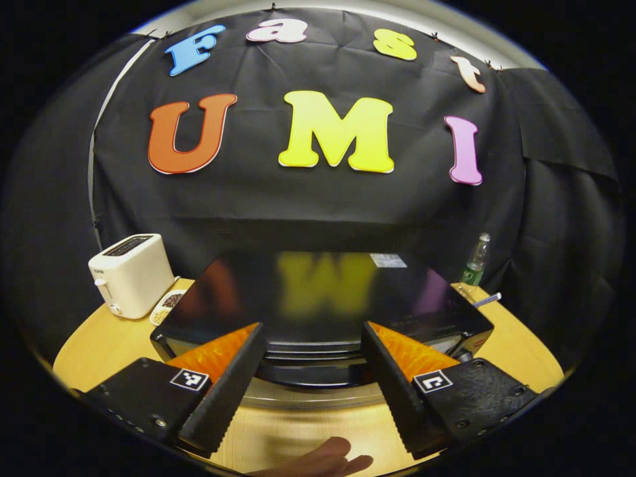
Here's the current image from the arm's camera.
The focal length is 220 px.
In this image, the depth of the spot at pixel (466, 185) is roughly 56.1 cm.
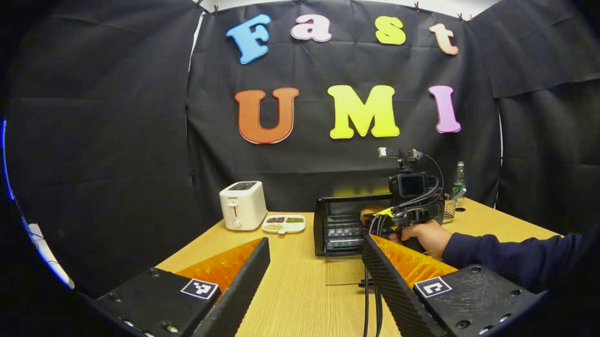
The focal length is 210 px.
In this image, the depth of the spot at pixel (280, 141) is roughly 91.0 cm.
